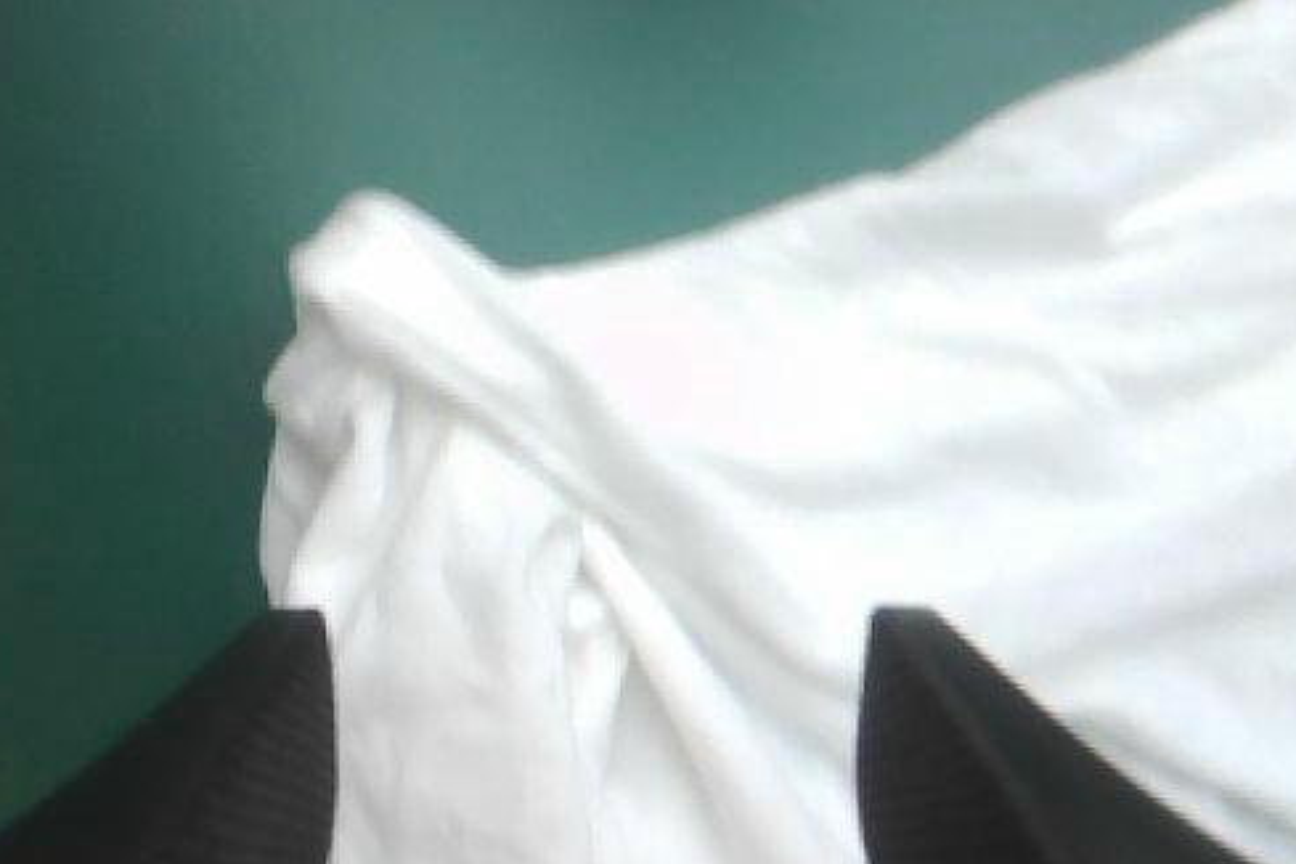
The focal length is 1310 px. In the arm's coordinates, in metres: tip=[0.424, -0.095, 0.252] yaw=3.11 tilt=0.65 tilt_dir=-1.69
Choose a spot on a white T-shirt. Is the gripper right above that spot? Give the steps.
White T-shirt: at (557, 475)
Spot straight below the gripper: (557, 721)
Gap right in the image: about 0.000 m
Gap up in the image: about 0.049 m
Image right, in the arm's axes = (cos(yaw), sin(yaw)) = (cos(3.11), sin(3.11)) = (-1.000, 0.032)
Image up, in the arm's axes = (-sin(yaw), cos(yaw)) = (-0.032, -1.000)
Move = gap right * image right + gap up * image up = 0.000 * (-1.000, 0.032) + 0.049 * (-0.032, -1.000) = (-0.002, -0.049) m
New position = tip + move = (0.424, -0.095) + (-0.002, -0.049) = (0.422, -0.144) m
Distance to move = sqrt((-0.002)^2 + (-0.049)^2) = 0.049 m
Lined up (within 0.02 m)? 0.049 >= 0.02, so no
